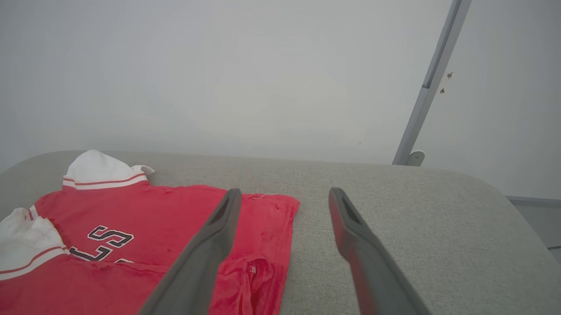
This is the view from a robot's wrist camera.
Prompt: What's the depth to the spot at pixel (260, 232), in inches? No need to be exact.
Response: 12 inches

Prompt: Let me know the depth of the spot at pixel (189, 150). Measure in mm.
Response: 674 millimetres

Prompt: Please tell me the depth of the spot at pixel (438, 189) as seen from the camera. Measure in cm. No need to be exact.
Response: 39 centimetres

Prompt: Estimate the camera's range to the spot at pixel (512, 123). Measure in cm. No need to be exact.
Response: 62 centimetres

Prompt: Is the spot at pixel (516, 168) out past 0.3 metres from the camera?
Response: yes

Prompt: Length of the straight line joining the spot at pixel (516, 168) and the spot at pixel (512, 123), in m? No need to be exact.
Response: 0.21 metres

